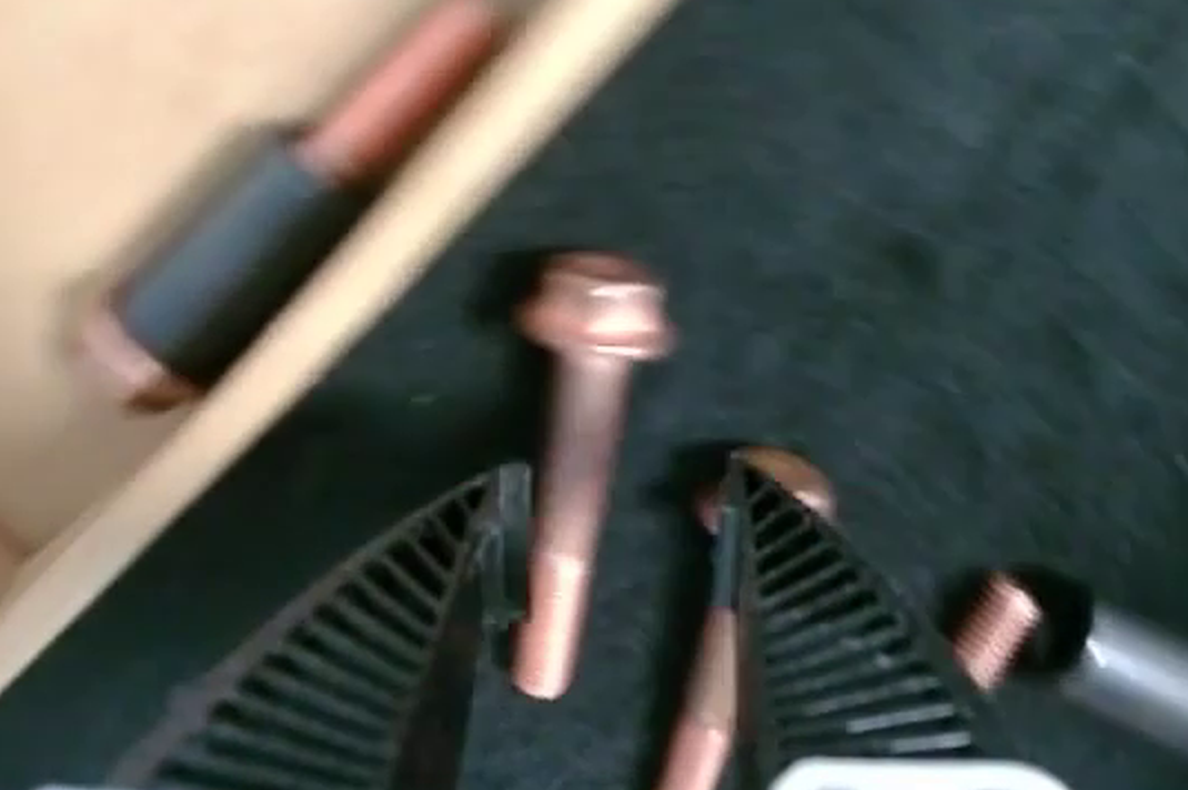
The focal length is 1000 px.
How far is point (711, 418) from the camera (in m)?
0.157
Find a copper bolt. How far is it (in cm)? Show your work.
Location: (995, 631)
Endpoints: (968, 615), (1020, 648)
Apparent size = sqrt((1020 - 968)^2 + (648 - 615)^2) = 62 px
Real size: about 1.0 cm
Distance = focal length * real size / apparent size = 1000 * 1.0 / 62 = 16.1 cm
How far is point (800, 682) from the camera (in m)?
0.092
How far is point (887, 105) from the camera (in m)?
0.138
